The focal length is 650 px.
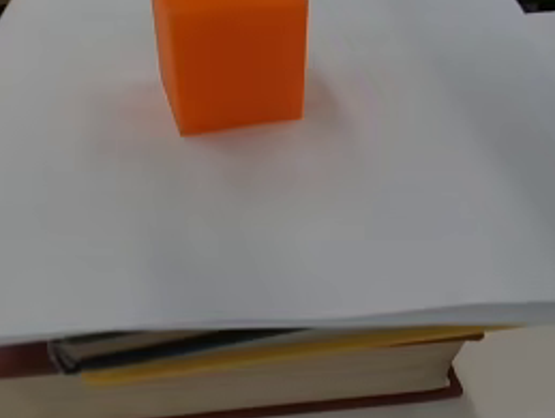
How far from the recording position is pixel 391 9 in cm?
27.5

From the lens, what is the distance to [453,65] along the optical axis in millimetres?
240

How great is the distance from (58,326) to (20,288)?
0.017 metres

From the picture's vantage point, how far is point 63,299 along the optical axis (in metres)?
0.153

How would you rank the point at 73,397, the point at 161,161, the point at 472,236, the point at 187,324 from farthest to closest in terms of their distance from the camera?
the point at 73,397 > the point at 161,161 > the point at 472,236 > the point at 187,324

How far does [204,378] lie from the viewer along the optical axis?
0.744 ft

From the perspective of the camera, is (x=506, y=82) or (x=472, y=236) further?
(x=506, y=82)

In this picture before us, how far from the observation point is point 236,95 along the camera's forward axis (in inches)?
7.90

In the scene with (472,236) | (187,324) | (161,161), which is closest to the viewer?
(187,324)

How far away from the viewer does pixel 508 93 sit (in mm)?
226

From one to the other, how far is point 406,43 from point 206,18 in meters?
0.098

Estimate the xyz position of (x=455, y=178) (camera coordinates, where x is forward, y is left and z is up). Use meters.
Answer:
(0.191, -0.051, 0.009)

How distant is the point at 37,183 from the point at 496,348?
0.620 ft

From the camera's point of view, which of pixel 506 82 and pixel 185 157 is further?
pixel 506 82

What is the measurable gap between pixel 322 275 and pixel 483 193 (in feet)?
0.188

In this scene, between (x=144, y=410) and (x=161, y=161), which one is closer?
(x=161, y=161)

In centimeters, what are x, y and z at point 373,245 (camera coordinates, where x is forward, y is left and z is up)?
(17.0, -2.5, -0.9)

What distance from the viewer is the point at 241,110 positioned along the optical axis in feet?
0.670

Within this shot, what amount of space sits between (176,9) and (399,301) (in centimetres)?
10.0

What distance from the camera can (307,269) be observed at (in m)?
0.162

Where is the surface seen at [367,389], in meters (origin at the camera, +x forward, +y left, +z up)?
(0.243, -0.034, -0.067)

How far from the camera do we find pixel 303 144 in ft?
0.666

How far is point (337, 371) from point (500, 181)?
0.298ft
